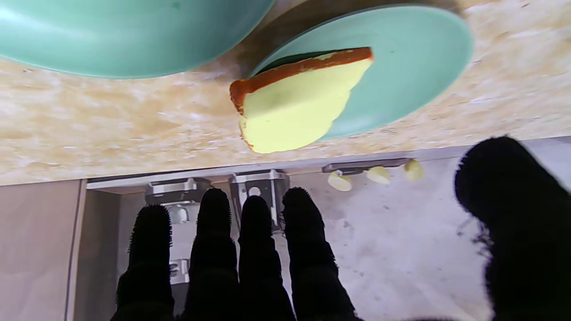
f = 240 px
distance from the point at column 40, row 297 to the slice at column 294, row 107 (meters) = 0.44
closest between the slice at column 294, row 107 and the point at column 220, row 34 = point at column 220, row 34
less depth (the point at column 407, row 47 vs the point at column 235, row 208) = point at column 407, row 47
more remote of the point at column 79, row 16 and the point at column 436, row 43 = point at column 436, row 43
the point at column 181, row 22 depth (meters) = 0.13
